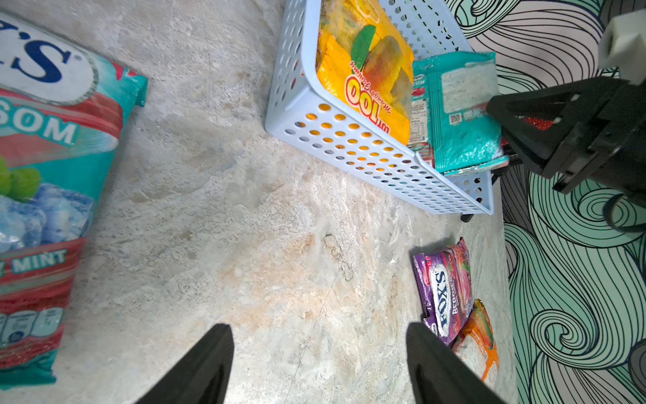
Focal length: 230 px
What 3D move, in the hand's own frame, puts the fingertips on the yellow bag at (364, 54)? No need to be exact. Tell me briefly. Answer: Approximately 43 mm right, 111 mm up and 191 mm forward.
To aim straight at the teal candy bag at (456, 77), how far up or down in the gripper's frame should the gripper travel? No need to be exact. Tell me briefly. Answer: 94 mm up relative to the gripper axis.
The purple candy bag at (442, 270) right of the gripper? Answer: Yes
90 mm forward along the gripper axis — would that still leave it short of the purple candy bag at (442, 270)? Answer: Yes
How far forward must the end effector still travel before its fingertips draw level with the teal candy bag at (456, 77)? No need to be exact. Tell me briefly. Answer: 248 mm forward.
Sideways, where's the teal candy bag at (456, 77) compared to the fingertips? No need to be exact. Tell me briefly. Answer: Looks like 167 mm right.
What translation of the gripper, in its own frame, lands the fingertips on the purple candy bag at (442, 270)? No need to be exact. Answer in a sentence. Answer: The fingertips will meet the purple candy bag at (442, 270) after a gripper-frame move of 180 mm right, 138 mm down and 191 mm forward.
